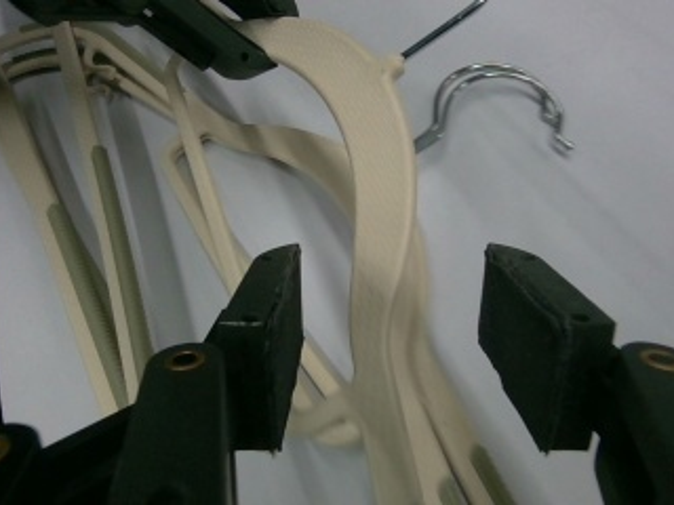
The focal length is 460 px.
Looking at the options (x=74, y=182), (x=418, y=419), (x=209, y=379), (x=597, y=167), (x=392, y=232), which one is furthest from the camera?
(x=74, y=182)

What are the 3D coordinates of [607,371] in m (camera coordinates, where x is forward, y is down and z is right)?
(0.068, 0.018, 0.041)

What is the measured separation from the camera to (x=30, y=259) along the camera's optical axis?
202 mm

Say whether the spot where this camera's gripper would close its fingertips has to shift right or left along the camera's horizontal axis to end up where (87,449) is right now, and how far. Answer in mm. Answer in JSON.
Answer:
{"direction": "left", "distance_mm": 47}

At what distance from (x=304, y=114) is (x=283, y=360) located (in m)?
0.157

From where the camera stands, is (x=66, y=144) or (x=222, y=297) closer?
(x=222, y=297)

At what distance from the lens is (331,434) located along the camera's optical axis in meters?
0.146

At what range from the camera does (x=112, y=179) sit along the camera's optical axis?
216 millimetres

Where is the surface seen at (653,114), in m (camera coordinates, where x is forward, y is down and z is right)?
(0.180, -0.056, 0.129)

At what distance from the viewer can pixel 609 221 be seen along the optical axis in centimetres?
16.3

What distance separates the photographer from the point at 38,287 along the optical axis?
19.4 centimetres

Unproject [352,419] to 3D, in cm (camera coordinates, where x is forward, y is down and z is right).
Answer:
(14.3, 5.3, 0.5)

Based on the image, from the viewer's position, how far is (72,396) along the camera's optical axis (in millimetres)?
169

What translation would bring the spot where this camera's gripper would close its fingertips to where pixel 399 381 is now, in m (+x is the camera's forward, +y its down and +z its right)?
(0.035, 0.035, 0.007)

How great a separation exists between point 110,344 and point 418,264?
119 millimetres

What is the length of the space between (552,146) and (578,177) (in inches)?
0.70

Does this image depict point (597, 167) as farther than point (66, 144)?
No

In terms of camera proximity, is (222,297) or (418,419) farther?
(222,297)

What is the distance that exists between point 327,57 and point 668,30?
0.553 feet

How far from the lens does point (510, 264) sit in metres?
0.090

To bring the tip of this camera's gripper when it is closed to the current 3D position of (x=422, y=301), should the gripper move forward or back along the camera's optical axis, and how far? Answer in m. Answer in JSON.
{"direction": "forward", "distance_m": 0.049}

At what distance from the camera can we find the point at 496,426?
13.9 cm

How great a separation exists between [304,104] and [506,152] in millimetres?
95

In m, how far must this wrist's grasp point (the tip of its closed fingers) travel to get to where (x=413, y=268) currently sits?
0.056

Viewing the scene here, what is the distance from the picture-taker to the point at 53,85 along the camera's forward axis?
0.842 ft

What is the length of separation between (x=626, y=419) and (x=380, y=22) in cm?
22.6

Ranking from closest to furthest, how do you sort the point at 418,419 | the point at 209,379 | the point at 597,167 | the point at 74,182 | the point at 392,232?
the point at 209,379 → the point at 392,232 → the point at 418,419 → the point at 597,167 → the point at 74,182
